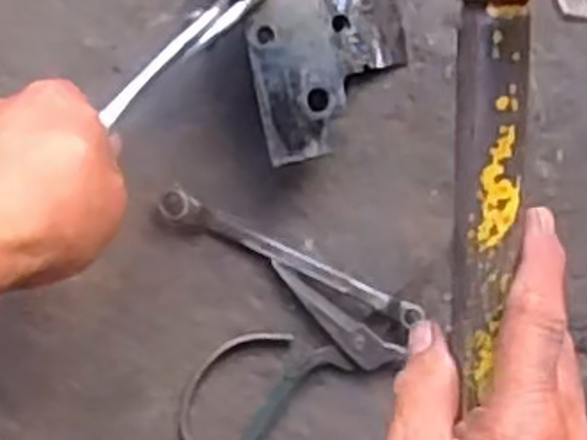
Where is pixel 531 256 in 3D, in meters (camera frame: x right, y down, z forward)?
(0.085, 0.013, 0.382)

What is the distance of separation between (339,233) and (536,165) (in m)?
0.104

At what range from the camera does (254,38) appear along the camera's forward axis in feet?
1.640

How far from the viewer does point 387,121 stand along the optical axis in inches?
21.08

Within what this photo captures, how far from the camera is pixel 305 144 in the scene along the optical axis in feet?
1.672

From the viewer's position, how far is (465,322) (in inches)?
15.28

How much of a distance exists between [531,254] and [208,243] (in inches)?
7.63

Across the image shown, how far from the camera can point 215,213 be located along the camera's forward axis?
0.527m

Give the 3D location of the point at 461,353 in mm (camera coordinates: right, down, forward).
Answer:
(62, 49, 391)

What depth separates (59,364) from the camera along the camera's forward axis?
526 millimetres

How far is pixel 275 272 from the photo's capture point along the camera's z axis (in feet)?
1.744

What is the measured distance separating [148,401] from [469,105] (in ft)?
0.797

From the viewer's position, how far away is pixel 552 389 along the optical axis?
36.3cm

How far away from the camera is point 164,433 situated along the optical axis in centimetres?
53.2

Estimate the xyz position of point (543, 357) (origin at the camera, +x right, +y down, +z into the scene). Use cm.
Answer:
(8.5, 4.7, 36.4)

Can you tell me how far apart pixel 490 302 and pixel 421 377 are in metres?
0.037

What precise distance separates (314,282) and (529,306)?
0.582 feet

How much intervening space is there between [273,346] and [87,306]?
0.093 metres
